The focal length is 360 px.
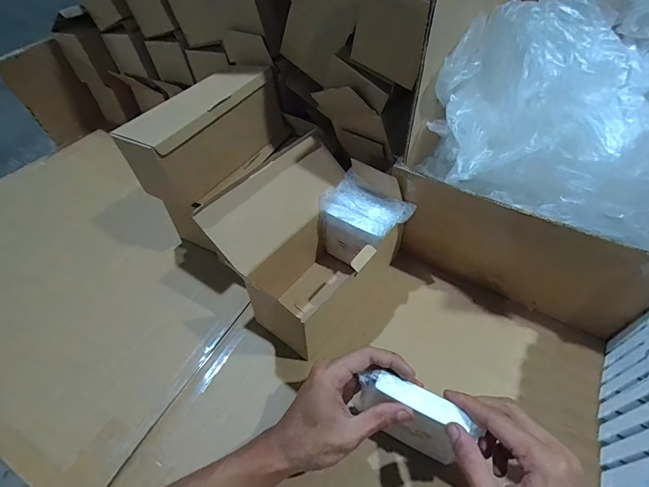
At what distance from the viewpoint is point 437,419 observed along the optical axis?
315 millimetres

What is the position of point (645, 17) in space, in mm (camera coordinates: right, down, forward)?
(383, -271, 419)

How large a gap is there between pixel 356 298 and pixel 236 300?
165 millimetres

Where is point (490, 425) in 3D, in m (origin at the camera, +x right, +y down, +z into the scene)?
(0.133, 0.146, 0.296)

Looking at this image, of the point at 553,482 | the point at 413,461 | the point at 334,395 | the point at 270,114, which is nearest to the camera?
the point at 553,482

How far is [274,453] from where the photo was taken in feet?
1.042

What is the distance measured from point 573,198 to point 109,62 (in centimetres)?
81.0

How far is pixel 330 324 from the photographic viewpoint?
1.536 feet

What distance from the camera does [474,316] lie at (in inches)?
18.61

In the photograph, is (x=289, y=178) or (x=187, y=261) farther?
(x=187, y=261)

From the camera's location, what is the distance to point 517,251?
17.56 inches

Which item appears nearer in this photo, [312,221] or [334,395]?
[334,395]

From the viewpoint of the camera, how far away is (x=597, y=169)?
14.01 inches

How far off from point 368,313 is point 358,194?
159mm

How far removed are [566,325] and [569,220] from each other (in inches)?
6.19

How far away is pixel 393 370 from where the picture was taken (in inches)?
13.27

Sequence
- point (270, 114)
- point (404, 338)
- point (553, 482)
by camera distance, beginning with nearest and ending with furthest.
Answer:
point (553, 482)
point (404, 338)
point (270, 114)

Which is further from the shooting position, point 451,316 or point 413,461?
point 451,316

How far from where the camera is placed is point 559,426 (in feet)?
1.257

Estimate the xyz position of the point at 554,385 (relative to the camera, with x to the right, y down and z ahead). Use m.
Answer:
(0.256, 0.158, 0.410)

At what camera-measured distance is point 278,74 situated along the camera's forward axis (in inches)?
20.58

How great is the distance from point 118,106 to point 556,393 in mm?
919

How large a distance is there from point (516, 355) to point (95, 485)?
1.542ft
